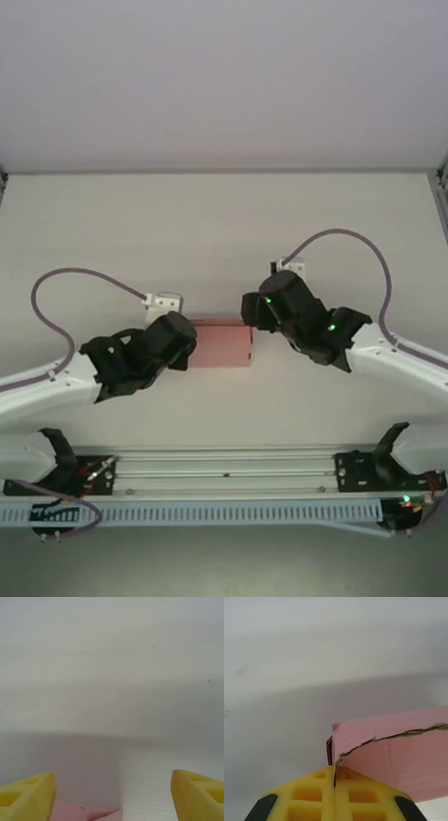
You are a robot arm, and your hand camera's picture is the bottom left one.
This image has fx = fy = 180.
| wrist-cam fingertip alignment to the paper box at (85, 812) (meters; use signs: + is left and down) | (+0.03, +0.14) |
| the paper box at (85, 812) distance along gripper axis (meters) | 0.07 |
